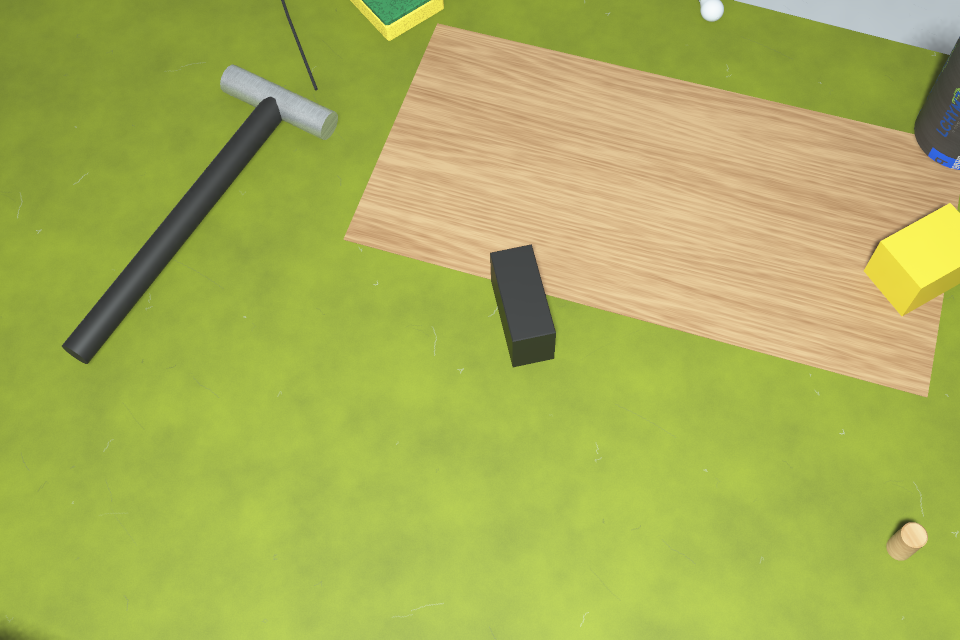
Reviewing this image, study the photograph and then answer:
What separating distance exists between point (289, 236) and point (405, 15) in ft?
0.798

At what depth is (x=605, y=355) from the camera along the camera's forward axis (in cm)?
89.4

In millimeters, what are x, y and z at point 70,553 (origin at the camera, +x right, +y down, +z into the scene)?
(-308, 175, 834)

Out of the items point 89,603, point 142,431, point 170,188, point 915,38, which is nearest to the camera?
point 89,603

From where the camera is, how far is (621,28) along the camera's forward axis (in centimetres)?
104.4

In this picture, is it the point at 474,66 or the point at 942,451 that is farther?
the point at 474,66

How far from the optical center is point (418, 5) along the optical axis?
3.382 feet

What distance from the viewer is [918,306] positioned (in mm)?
902

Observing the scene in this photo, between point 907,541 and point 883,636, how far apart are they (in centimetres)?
7.1

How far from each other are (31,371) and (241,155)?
9.87 inches

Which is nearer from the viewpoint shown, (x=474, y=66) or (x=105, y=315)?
(x=105, y=315)

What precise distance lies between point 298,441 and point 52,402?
0.204 m

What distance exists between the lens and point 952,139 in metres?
0.928

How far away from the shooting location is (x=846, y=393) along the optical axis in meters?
0.873

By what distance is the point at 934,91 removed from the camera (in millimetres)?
928

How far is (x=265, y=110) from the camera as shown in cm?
98.2

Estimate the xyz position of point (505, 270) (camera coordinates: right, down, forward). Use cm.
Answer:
(2.0, -3.9, 87.4)
